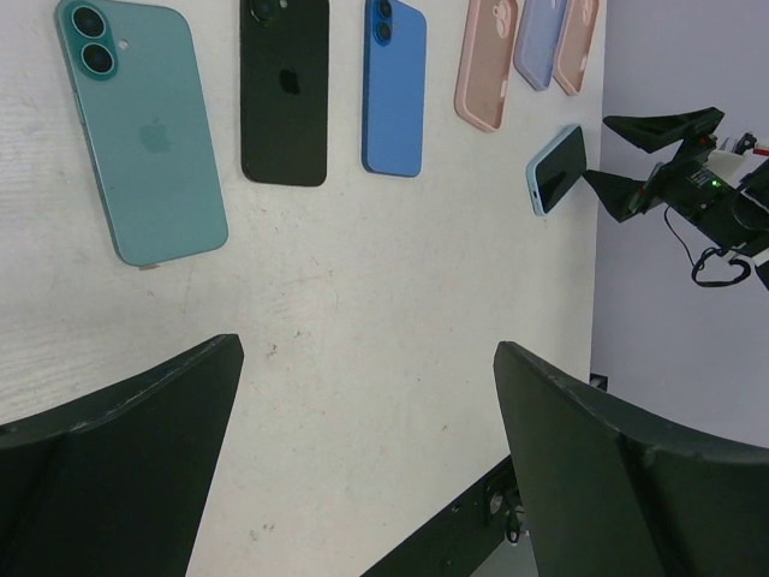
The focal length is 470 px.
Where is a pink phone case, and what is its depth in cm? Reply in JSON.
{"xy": [493, 18], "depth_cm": 50.1}
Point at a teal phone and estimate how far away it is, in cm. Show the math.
Pixel: (129, 53)
Edges: (87, 137), (205, 108)
Size in pixels = sqrt((205 - 87)**2 + (137 - 108)**2) = 122 px
Real size ~ 7.1 cm
Depth = focal length * real size / size in pixels = 470 * 7.1 / 122 = 27.4 cm
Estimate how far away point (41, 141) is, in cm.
24.8
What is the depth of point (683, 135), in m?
0.547
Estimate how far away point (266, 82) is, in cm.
32.8
